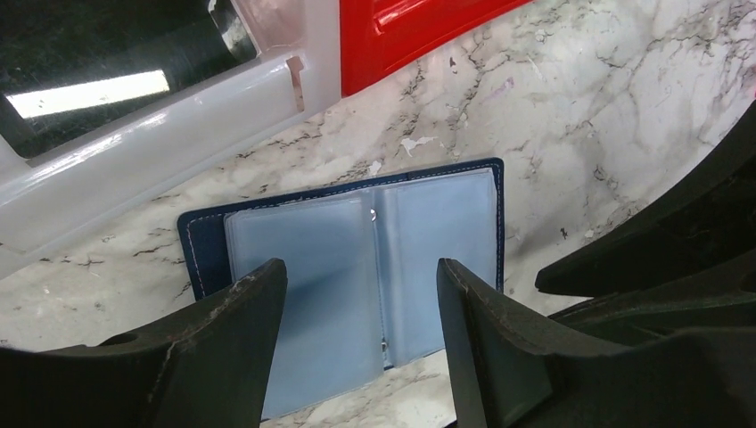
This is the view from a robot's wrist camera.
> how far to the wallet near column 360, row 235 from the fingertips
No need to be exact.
3 centimetres.
